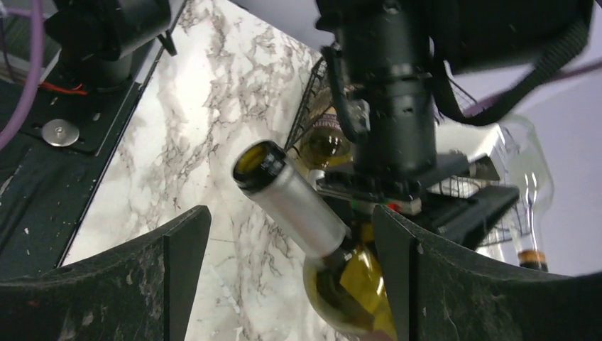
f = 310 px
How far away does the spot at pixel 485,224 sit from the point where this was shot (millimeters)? 180 mm.
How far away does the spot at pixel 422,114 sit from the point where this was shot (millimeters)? 186 mm.
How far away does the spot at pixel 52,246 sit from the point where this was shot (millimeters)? 272 mm.
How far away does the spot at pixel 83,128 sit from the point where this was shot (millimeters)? 321 mm.
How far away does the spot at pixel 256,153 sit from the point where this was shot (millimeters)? 146 mm.
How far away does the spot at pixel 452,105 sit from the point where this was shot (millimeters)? 184 mm.
